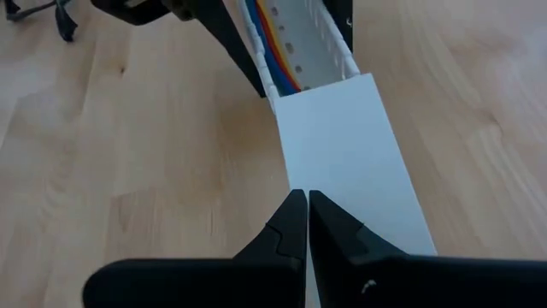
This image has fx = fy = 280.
Prompt: Could you check if the spot at column 362, row 55 is closer to the camera than 30 centimeters? (yes/no)
Response: Yes.

Prompt: Estimate, in the real 3D scene, the distance from the spot at column 198, row 125 to the spot at column 141, row 192. Measure in cm. Tell me briefly.
Response: Straight line: 6.4 centimeters.

Prompt: whether the spot at column 198, row 125 is farther from the viewer than the spot at column 197, row 50
(yes/no)
Response: No.

Prompt: How much farther off is the spot at column 47, row 171 than the spot at column 141, row 192? Measure in cm. Tell me briefly.
Response: Roughly 3.1 centimeters farther from the camera.

Prompt: What is the Euclidean distance between the spot at column 362, row 55 and the spot at column 477, row 27? Measure in cm. Tell me briefly.
Response: Estimated: 7.9 centimeters.

Prompt: Depth to the spot at column 141, row 193, please. Measure in cm. Tell me briefly.
Response: Around 20.1 centimeters.

